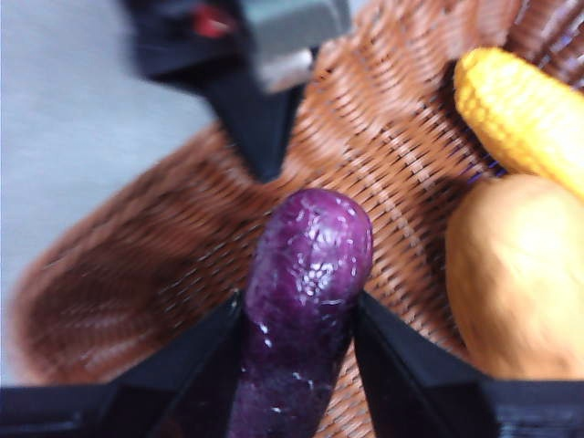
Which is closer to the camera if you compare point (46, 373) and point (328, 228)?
Point (328, 228).

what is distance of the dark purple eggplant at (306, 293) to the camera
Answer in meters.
0.097 meters.

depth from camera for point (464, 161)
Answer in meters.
0.211 meters.

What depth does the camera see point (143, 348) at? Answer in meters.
0.205 meters.

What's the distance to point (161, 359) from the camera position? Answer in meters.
0.081 meters.

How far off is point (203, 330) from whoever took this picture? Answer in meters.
0.093 meters.

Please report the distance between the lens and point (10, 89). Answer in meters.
0.354 meters.

